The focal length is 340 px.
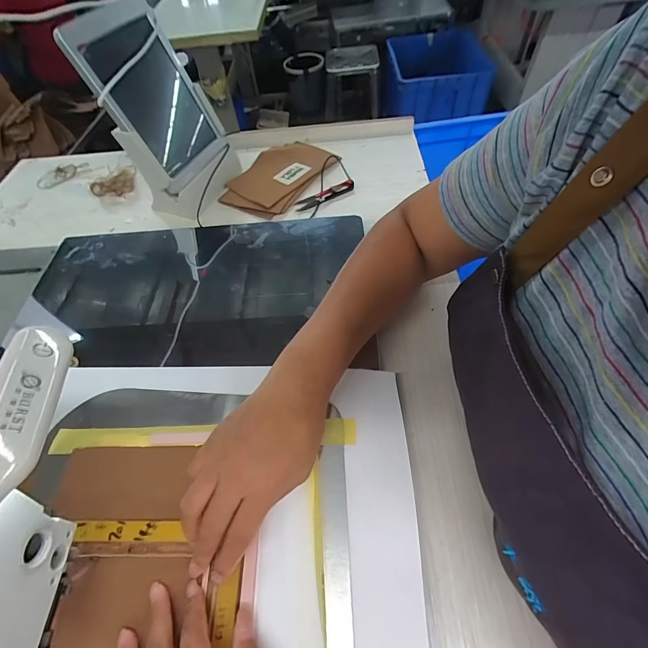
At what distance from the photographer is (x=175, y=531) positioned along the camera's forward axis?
11.10 inches

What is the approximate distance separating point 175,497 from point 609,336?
1.114ft

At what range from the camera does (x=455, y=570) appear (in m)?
0.269

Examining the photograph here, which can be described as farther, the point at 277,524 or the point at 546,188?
the point at 277,524

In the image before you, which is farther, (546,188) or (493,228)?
(493,228)

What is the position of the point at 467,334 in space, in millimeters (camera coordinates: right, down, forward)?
(109, 8, 266)

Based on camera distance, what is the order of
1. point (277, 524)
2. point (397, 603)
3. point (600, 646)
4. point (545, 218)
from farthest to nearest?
point (277, 524) > point (397, 603) > point (545, 218) > point (600, 646)

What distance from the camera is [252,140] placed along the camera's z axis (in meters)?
0.649

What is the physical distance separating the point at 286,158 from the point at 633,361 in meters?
0.580

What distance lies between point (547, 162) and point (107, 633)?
1.502ft

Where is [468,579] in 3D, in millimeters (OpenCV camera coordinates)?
(110, 195, 266)

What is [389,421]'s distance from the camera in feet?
1.071

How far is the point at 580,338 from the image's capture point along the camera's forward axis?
0.205m

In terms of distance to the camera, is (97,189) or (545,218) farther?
(97,189)

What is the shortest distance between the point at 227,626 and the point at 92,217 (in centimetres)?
61.8

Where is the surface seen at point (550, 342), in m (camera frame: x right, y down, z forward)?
(0.141, 0.011, 0.219)

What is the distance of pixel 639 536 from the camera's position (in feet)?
0.543

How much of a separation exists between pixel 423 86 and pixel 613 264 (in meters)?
1.945

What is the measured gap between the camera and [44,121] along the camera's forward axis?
4.542ft

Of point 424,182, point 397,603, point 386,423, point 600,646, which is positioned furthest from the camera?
point 424,182

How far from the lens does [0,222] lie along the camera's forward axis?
1.891 ft

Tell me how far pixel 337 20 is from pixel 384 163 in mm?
2061

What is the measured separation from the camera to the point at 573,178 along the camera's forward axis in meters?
0.217
